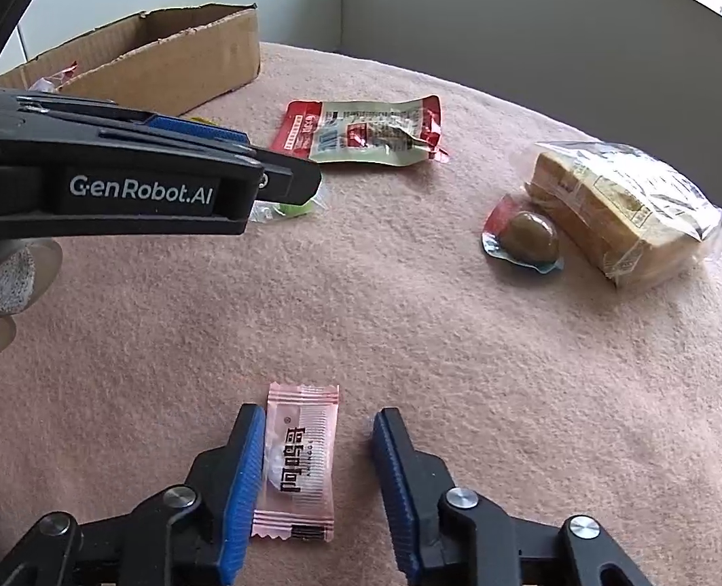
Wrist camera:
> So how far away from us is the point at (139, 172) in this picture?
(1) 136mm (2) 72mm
(2)
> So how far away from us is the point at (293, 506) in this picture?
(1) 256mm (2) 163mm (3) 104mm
(3)
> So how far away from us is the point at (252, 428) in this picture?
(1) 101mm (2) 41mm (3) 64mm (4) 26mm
(1)
